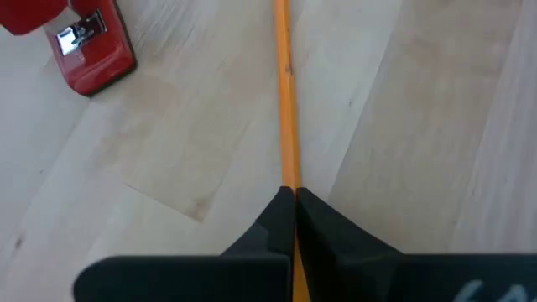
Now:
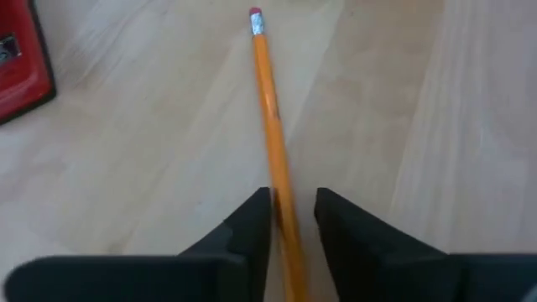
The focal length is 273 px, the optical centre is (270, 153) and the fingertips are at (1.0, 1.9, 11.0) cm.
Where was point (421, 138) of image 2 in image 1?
[509, 97]
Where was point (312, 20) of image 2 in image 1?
out of view
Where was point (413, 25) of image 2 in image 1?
out of view
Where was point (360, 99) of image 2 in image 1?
[439, 58]
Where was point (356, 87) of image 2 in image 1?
[435, 46]
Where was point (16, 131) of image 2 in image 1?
[106, 101]
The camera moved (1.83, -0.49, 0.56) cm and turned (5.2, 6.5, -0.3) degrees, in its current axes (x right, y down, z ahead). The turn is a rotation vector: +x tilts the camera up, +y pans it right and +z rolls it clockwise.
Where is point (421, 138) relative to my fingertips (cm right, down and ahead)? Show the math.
Same point in image 1: (509, 97)
Lens distortion: small
Without the rotation = (509, 97) rotated by (-5.2, -6.5, 0.3) degrees = (457, 127)
Parallax in x = 457 - 421 = 36 px
Pixels from centre = 457 - 270 = 187 px
Depth = (focal length · move right - pixels from centre · move ahead) / parallax = (273 · 1.83 - 187 · 0.56) / 36 = (499.59 - 104.72) / 36 = 394.87 / 36 = 11.0 cm
Right of the camera = (x - centre x) · depth / focal length = (421 - 270) · 11.0 / 273 = 6.1 cm
Down from the camera = (y - centre y) · depth / focal length = (138 - 153) · 11.0 / 273 = -0.6 cm
From the fingertips = (right, down, depth) - fingertips = (6.1, -0.6, 11.0) - (1.0, 1.9, 11.0) = (5.1, -2.5, 0.0) cm
Between the fingers? no
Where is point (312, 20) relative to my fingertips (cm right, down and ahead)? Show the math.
Same point in image 1: out of view, so can't triangulate
Depth by eye ≈ 12.9 cm
Right of the camera = (x - centre x) · depth / focal length = (312 - 270) · 12.9 / 273 = 2.0 cm
Down from the camera = (y - centre y) · depth / focal length = (20 - 153) · 12.9 / 273 = -6.3 cm
From the fingertips = (right, down, depth) - fingertips = (2.0, -6.3, 12.9) - (1.0, 1.9, 11.0) = (1.0, -8.2, 1.9) cm
Between the fingers? no
